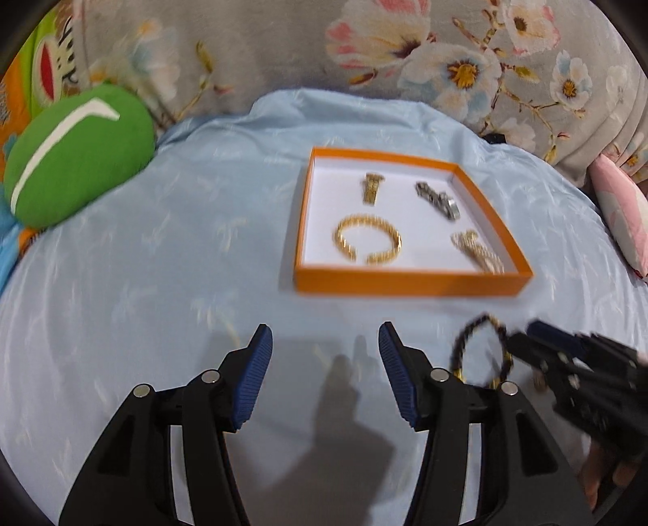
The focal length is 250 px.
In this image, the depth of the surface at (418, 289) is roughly 17.4 centimeters.
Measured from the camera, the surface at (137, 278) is 17.8 centimeters away.
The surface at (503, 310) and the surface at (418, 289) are 9.0 centimeters apart.
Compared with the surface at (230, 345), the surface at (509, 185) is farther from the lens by 17.8 centimeters.
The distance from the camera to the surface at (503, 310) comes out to 17.5 centimeters.
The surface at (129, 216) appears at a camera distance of 23.6 centimeters.
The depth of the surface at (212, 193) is 26.0 centimeters.
